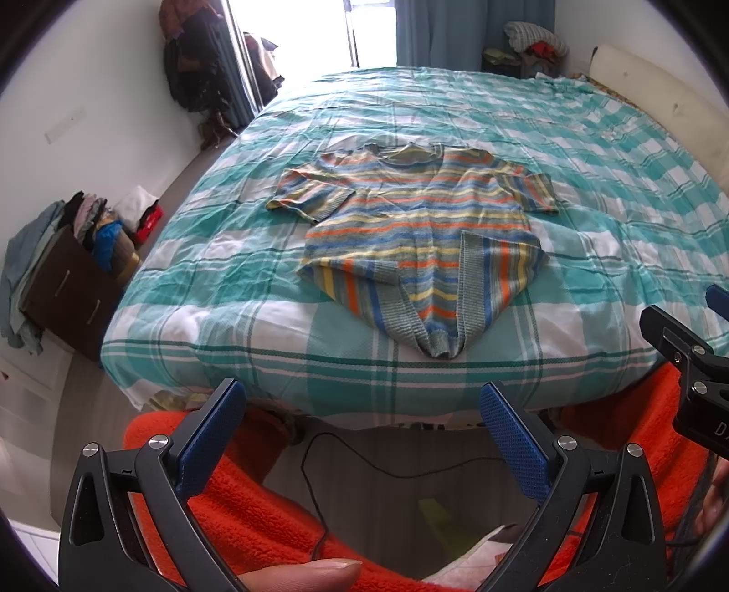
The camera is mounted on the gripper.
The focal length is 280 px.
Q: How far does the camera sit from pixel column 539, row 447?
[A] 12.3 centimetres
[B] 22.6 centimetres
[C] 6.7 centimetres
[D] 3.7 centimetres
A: C
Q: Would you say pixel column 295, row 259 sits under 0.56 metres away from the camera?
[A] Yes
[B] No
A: A
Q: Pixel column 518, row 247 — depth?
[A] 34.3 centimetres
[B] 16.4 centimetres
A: A
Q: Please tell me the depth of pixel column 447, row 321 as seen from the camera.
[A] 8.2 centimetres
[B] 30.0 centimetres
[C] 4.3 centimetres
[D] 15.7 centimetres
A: B
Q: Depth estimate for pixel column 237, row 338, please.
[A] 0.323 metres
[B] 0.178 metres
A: A
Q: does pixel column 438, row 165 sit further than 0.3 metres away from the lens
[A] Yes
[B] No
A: A
